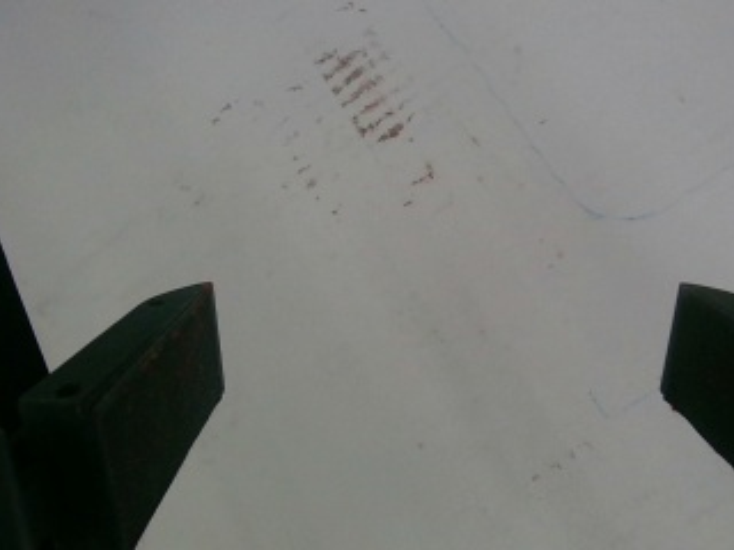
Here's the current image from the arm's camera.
<question>If I'm looking through this camera, how far away is the point at 680,186? Roughly is fine.</question>
<answer>The distance from the camera to the point at 680,186 is 10 in.</answer>
<question>Could you tell me how far apart the point at 381,448 and the point at 680,186 really are? Roughly is fine.</question>
<answer>Going straight from the point at 381,448 to the point at 680,186 covers 8 in.</answer>
<question>What depth would a depth sensor at the camera report for the point at 650,431? Roughly is fine.</question>
<answer>In this image, the depth of the point at 650,431 is roughly 9 in.</answer>
<question>Along the viewing direction, how far away is the point at 69,120? Roughly is fine.</question>
<answer>The depth of the point at 69,120 is 13 in.</answer>
<question>how far away is the point at 439,317 from the camera in this shot
Roughly is fine.</question>
<answer>From the lens, the point at 439,317 is about 10 in away.</answer>
